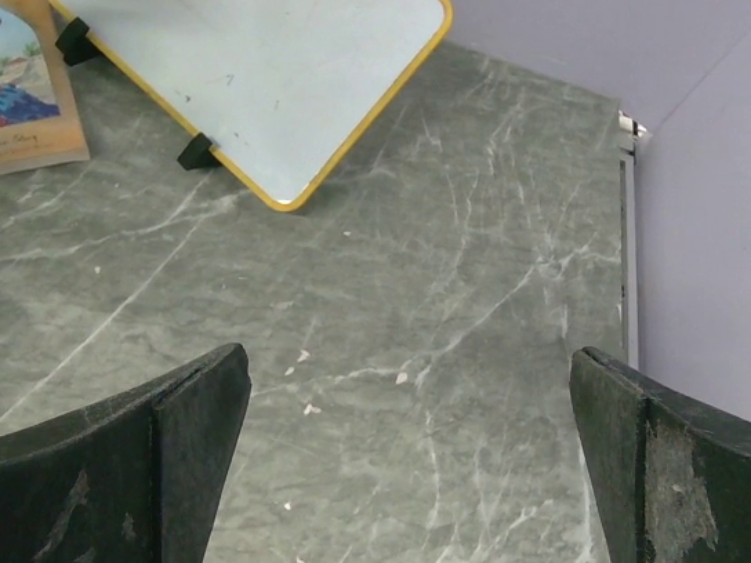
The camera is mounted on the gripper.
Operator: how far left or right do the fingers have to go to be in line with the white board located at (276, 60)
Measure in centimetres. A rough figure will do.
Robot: 12cm left
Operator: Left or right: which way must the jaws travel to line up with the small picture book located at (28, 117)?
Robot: left
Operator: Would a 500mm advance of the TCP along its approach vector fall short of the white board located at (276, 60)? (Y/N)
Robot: N
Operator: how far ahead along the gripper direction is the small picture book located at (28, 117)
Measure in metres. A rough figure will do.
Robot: approx. 0.29m
